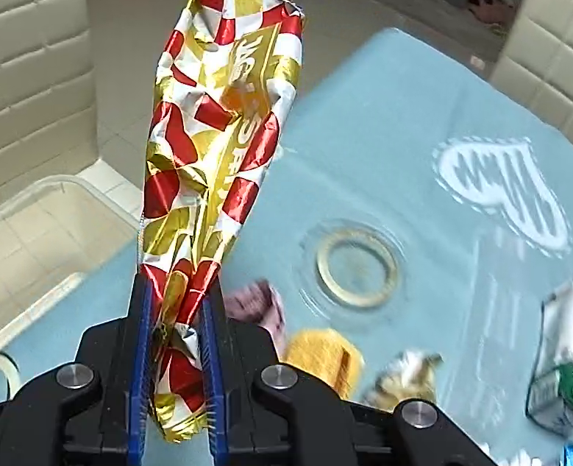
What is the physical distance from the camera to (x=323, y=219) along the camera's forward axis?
322 millimetres

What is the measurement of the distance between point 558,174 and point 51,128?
0.643 metres

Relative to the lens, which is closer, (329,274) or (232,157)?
(232,157)

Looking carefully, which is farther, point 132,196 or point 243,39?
point 132,196

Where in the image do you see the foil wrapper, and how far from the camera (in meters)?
(220,124), 0.126 meters

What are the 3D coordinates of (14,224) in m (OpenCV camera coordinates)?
(-0.343, -0.005, 0.504)

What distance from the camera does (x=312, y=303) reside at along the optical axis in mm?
282

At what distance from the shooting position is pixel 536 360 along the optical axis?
0.295 m

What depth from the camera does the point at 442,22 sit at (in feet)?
7.844

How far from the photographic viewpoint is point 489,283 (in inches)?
12.80

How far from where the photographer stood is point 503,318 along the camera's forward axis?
0.309 m

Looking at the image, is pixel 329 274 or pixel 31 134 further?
pixel 31 134

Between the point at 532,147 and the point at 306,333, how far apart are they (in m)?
0.363

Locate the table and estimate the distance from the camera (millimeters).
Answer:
(433, 124), 424 millimeters

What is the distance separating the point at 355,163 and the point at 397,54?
0.688 ft

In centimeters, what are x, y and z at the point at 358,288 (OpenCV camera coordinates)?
(4.8, 3.6, 29.5)

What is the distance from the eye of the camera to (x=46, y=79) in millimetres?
489

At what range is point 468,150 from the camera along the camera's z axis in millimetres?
413

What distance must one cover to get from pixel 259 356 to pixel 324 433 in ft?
0.085
